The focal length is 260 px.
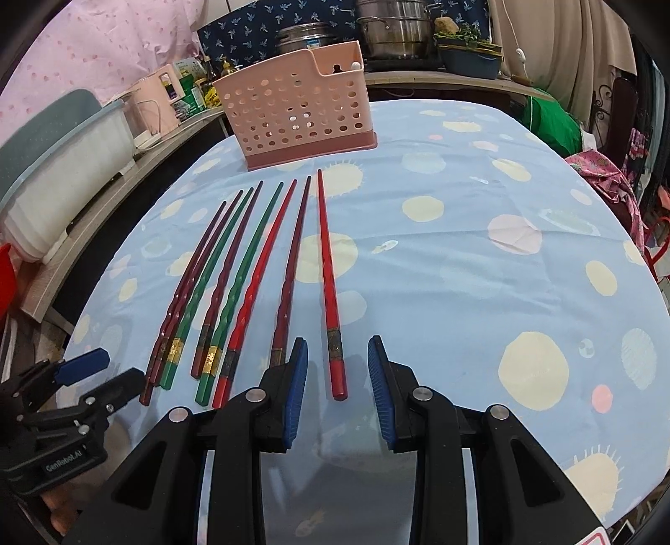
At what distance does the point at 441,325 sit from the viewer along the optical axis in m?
0.138

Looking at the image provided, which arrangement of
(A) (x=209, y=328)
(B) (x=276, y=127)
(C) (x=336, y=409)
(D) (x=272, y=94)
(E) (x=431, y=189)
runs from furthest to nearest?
1. (B) (x=276, y=127)
2. (D) (x=272, y=94)
3. (E) (x=431, y=189)
4. (A) (x=209, y=328)
5. (C) (x=336, y=409)

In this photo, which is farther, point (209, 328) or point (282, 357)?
point (209, 328)

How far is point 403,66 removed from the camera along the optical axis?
663 millimetres

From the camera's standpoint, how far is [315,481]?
0.099 meters

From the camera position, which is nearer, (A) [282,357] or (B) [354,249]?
(A) [282,357]

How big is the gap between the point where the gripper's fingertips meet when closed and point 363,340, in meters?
0.021

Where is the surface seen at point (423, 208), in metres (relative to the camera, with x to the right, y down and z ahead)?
(0.073, -0.061, 0.202)

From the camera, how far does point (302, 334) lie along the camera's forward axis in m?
0.154

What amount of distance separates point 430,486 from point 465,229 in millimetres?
177

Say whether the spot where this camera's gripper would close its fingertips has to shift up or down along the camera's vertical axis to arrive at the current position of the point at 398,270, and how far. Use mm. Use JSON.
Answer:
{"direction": "up", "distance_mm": 44}

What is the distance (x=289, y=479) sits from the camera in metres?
0.101

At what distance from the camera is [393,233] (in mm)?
191

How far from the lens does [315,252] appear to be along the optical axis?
0.196 metres

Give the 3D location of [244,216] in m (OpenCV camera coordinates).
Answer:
(-0.094, -0.067, 0.249)

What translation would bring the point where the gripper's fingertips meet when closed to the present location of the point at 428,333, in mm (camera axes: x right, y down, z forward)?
(50, -7, 7)

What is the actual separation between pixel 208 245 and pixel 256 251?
0.207ft

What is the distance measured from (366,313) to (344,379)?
0.042 metres

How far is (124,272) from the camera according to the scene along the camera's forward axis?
0.257 metres

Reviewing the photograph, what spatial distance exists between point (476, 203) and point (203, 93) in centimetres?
122.5

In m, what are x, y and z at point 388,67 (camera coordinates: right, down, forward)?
(0.184, -0.764, 0.678)

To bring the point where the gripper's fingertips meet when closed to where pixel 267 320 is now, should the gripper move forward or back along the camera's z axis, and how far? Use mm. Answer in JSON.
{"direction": "forward", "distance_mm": 36}

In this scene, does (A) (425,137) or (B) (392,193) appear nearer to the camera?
(B) (392,193)

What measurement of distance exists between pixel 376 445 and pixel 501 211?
19.8 cm

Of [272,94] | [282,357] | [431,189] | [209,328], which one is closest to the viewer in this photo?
[282,357]

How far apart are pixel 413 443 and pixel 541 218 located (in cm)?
21.2

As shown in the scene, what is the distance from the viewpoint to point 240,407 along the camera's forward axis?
0.232 feet
